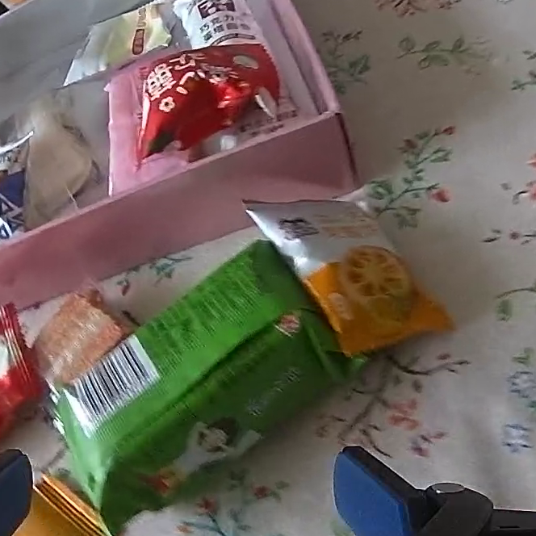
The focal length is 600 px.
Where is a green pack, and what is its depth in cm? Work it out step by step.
Location: (244, 352)
Edges: (76, 476), (311, 300)
Apparent size = √((311 - 76)² + (476 - 300)²) = 294 px
Physical size ≈ 9.4 cm
Depth = focal length · physical size / apparent size = 600 · 9.4 / 294 = 19.2 cm
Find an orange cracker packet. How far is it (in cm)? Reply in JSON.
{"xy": [337, 249], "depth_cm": 19.1}
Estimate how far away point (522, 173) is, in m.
0.200
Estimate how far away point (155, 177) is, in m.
0.214
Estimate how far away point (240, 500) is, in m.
0.197
